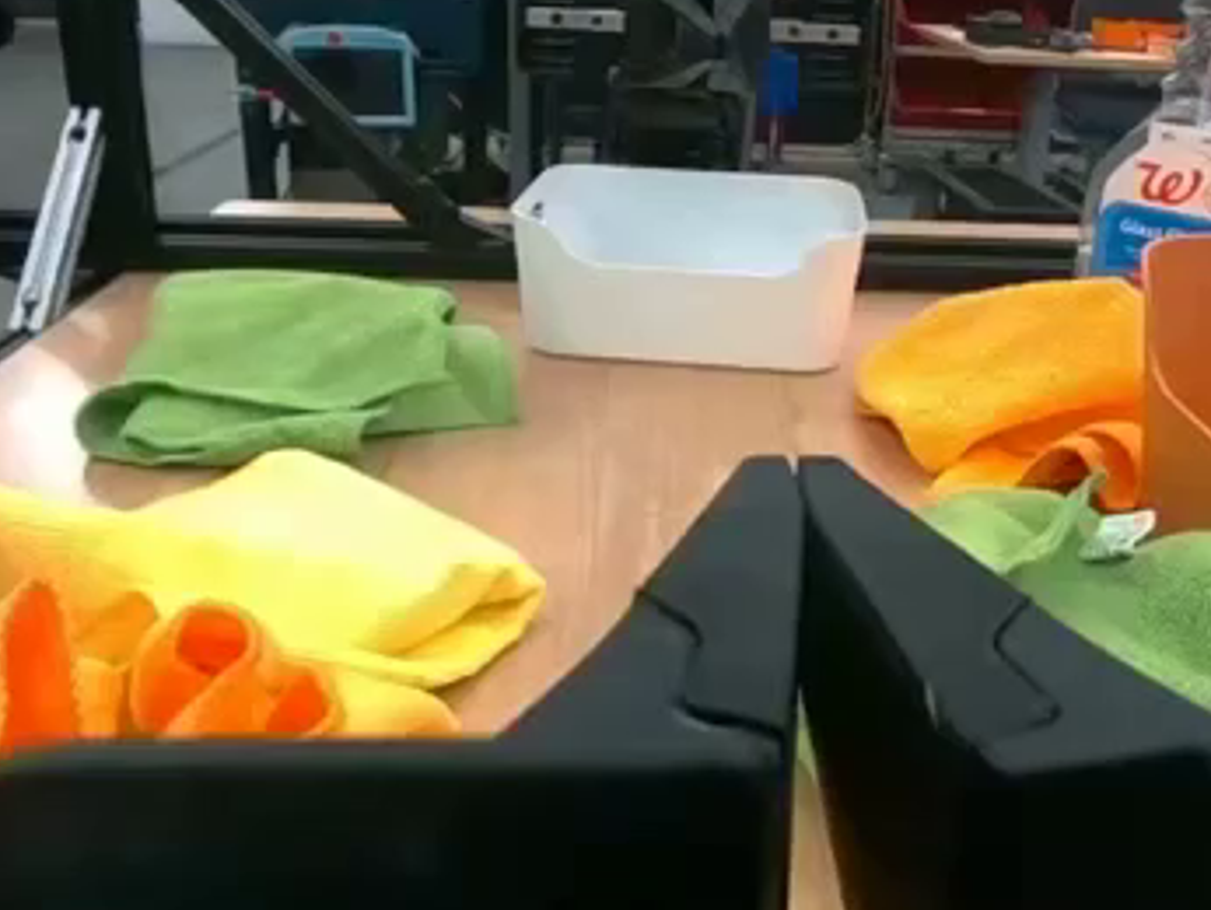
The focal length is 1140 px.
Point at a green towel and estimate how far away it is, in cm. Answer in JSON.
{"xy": [309, 362], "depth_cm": 54.0}
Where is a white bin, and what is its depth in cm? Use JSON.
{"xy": [642, 229], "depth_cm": 70.8}
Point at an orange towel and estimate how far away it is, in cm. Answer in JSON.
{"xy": [50, 680], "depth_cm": 23.8}
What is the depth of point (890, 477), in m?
0.511
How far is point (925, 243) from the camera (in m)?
0.804
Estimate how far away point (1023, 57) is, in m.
2.869
